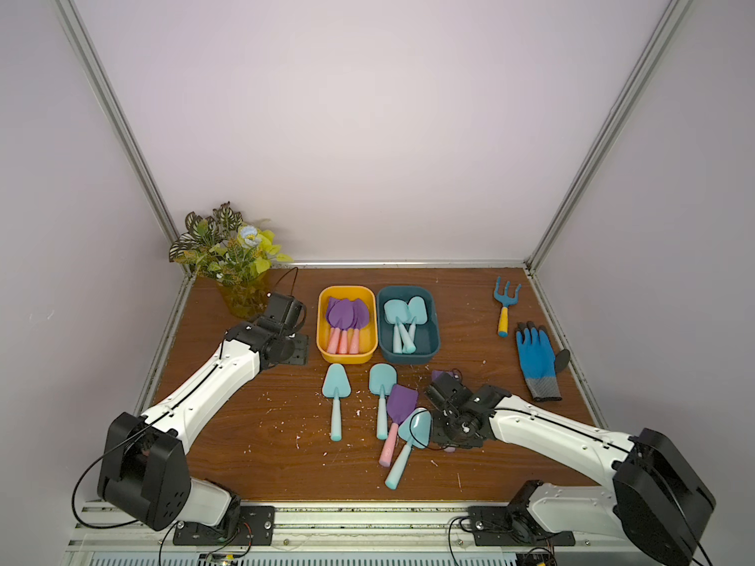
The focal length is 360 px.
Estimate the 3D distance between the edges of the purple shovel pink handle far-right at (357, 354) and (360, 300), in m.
0.181
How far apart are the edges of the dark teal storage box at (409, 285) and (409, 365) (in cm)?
23.9
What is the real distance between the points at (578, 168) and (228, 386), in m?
1.044
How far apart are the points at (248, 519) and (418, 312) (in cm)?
67.7
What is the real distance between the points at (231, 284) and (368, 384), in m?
0.450
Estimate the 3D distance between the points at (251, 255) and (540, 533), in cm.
82.4
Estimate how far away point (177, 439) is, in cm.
43.6
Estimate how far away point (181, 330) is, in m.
1.092
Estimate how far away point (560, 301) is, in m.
1.170
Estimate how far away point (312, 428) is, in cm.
88.2
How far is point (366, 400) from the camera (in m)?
0.927
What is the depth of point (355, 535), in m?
0.742
